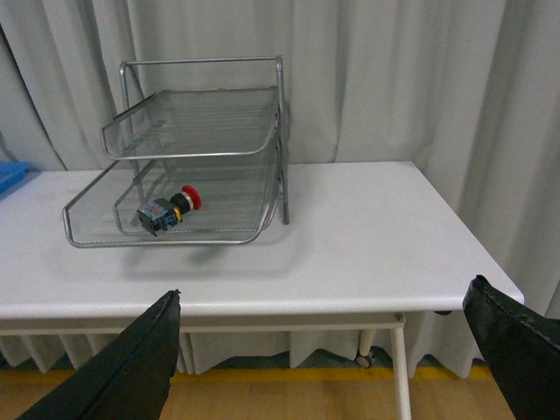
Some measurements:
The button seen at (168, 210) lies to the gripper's left.
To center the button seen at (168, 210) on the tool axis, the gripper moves 15.2 centimeters to the left and 14.9 centimeters down.
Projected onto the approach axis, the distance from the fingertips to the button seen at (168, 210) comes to 31.1 centimeters.
